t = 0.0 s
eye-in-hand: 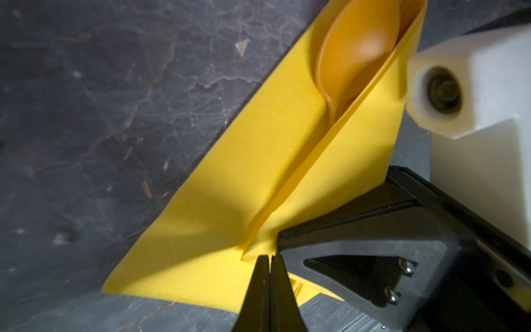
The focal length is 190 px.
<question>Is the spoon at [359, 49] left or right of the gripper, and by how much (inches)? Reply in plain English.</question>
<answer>From here, 1.7 inches right.</answer>
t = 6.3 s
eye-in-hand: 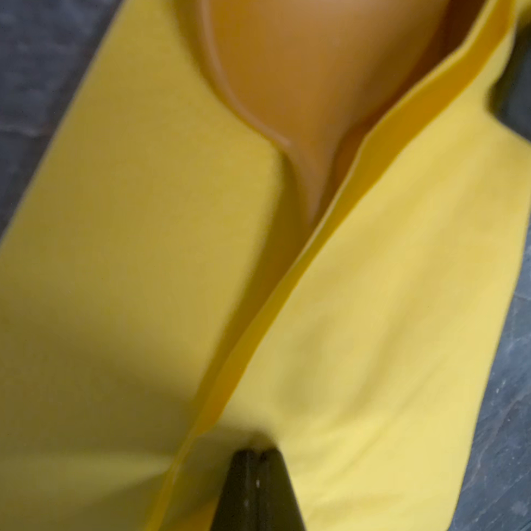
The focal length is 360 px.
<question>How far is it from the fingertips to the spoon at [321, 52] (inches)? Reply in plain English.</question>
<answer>Around 3.6 inches, I'd say.</answer>
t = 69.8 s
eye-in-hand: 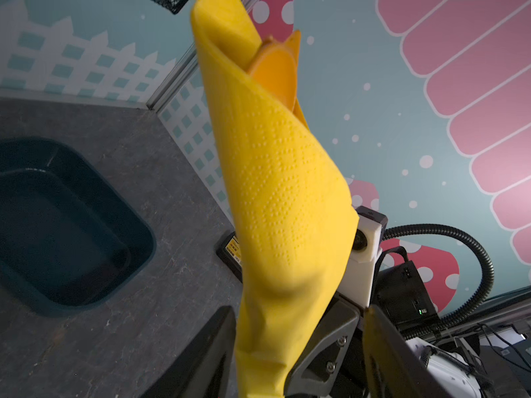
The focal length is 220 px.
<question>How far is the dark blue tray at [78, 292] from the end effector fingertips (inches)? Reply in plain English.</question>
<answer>About 16.5 inches from the dark blue tray at [78, 292].</answer>
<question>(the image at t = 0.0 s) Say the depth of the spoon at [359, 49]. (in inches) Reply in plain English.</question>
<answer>Estimated at 3.4 inches.</answer>
